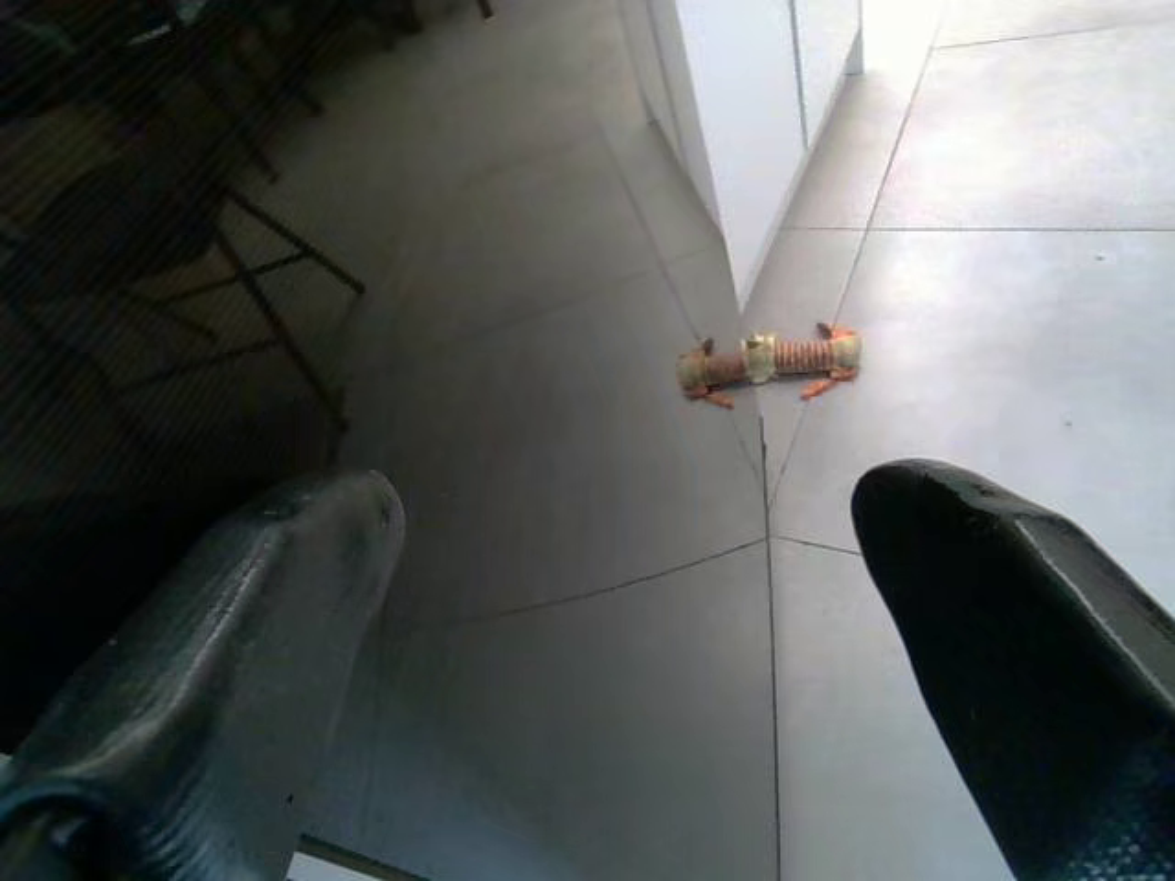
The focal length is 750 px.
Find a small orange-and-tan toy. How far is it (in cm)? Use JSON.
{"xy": [764, 358], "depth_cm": 107.4}
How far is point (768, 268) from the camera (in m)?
1.224
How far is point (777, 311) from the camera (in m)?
1.159
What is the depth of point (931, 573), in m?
0.084
